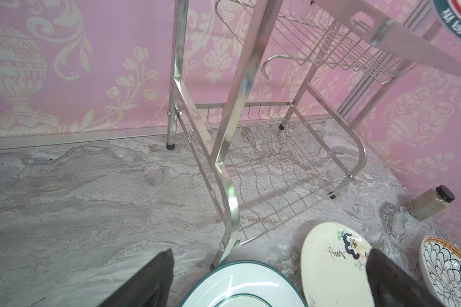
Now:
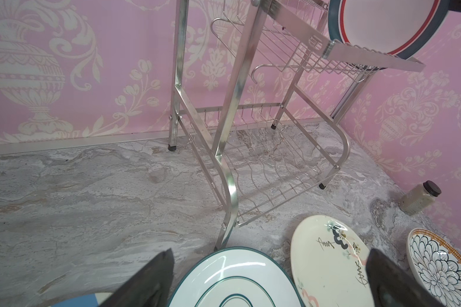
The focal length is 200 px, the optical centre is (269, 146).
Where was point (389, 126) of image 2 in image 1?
[399, 126]
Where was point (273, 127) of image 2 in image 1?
[281, 127]
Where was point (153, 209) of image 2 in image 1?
[149, 217]
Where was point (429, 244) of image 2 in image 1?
[441, 252]
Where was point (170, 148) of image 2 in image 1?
[168, 146]
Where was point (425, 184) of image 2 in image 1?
[439, 189]
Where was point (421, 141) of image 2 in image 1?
[433, 143]
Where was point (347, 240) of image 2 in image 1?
[358, 249]
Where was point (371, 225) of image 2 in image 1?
[382, 231]
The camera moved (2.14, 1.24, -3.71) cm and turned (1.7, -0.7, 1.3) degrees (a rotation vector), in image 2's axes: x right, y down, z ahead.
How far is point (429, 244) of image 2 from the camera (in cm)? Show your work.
In image 1: (441, 252)
Lens distortion: small, but non-square pixels can throw off triangulation
Depth by eye ≈ 51.7 cm
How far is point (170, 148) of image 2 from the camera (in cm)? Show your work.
In image 1: (168, 146)
Lens distortion: small
With the camera's turn undone = (168, 146) rotated by (-1.7, 0.7, -1.3) degrees = (171, 154)
Shift in y = 154 - 148 = 6 px, too small to triangulate
Depth by eye ≈ 42.8 cm
